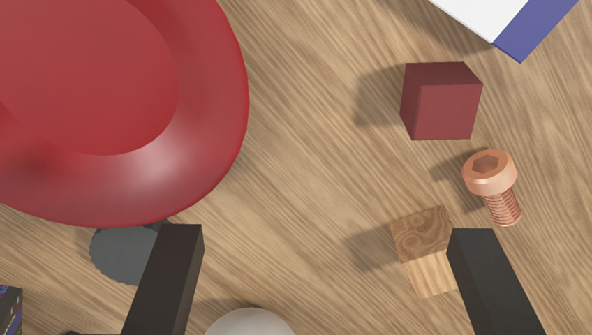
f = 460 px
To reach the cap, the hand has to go left.
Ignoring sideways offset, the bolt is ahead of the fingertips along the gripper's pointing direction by 2.8 inches.
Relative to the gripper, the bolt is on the right.
